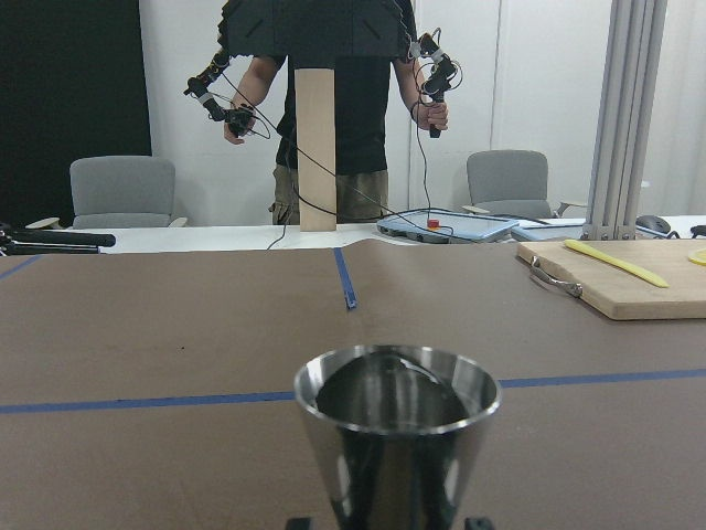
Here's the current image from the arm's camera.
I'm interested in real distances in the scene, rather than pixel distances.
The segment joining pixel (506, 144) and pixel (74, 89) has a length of 206cm.
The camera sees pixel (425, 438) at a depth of 16cm.
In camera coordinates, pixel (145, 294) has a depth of 54cm.
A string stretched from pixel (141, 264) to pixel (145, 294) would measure 12cm.
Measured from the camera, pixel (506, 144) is 266cm away.
